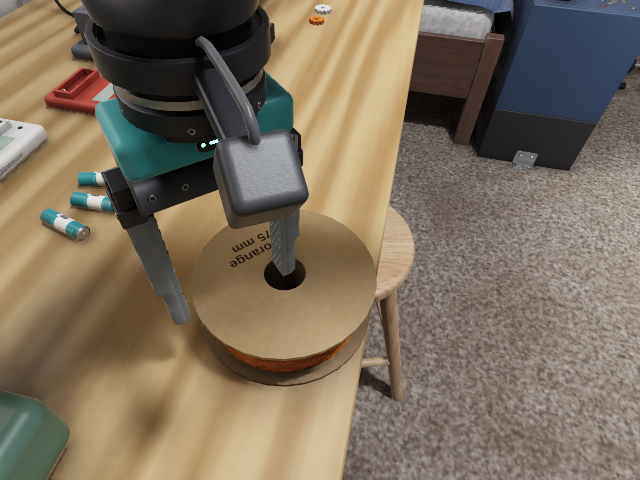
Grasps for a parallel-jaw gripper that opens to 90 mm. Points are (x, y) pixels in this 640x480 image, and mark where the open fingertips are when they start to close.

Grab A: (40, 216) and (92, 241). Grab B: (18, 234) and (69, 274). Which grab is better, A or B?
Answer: A

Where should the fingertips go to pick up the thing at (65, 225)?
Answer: [[50, 240], [80, 216]]

